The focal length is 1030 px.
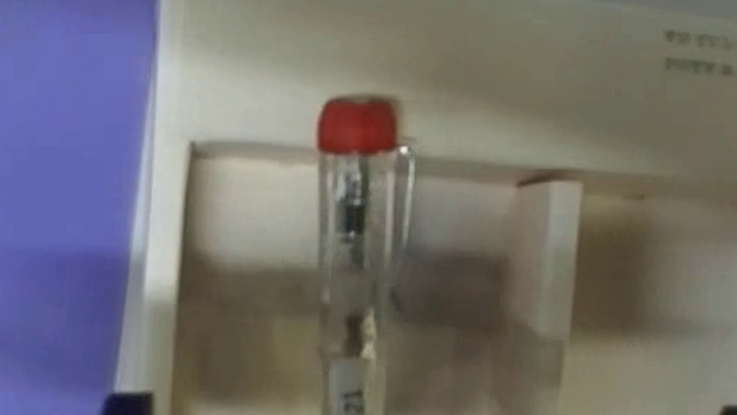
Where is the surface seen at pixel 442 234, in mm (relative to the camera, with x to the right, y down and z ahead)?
(17, 6, 241)

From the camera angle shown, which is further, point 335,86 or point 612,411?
point 612,411

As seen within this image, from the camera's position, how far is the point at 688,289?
0.869 feet

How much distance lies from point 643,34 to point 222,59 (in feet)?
0.297

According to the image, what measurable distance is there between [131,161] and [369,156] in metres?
0.052

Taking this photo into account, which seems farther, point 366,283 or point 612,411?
point 612,411

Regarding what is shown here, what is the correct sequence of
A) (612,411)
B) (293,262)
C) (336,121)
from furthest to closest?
1. (612,411)
2. (293,262)
3. (336,121)

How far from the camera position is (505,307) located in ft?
0.804

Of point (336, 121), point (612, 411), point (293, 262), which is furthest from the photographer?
point (612, 411)

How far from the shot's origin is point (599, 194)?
25.7 centimetres

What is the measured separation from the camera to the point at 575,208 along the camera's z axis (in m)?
0.232

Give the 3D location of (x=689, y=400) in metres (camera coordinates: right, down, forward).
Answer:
(0.079, 0.048, 0.264)

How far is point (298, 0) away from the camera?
21.0cm

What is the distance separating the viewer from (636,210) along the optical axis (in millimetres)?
260

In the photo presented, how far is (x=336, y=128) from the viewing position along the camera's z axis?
209 mm

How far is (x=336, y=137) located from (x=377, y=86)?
0.014 meters

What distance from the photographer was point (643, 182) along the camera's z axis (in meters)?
0.241

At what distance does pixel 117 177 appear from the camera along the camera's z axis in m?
0.221

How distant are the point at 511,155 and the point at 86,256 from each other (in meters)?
0.093

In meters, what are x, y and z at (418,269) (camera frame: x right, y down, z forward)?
(0.011, 0.014, 0.240)

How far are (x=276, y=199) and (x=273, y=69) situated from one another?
3.3 centimetres

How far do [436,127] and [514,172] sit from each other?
24 mm
